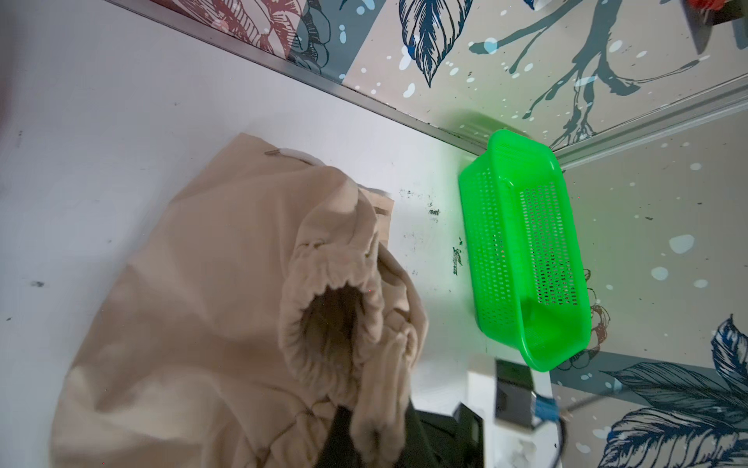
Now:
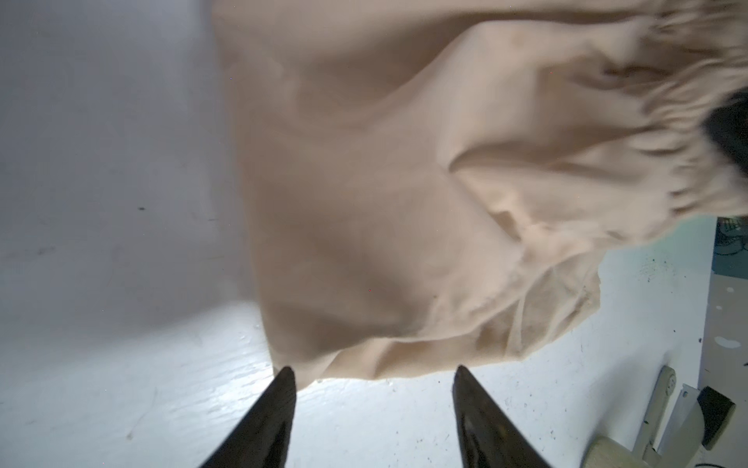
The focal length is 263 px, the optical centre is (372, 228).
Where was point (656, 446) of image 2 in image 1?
out of view
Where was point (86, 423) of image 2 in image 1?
out of view
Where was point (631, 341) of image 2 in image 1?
hidden
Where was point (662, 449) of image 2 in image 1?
out of view
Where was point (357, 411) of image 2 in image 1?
out of view
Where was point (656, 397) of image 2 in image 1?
out of view
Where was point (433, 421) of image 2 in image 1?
out of view
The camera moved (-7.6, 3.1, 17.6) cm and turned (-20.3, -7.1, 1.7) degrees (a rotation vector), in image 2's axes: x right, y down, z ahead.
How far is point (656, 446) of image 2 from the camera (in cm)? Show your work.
In image 1: out of view, so can't triangulate
Estimated depth: about 34.1 cm
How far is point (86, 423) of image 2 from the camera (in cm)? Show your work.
In image 1: out of view, so can't triangulate
Estimated depth: about 10.1 cm
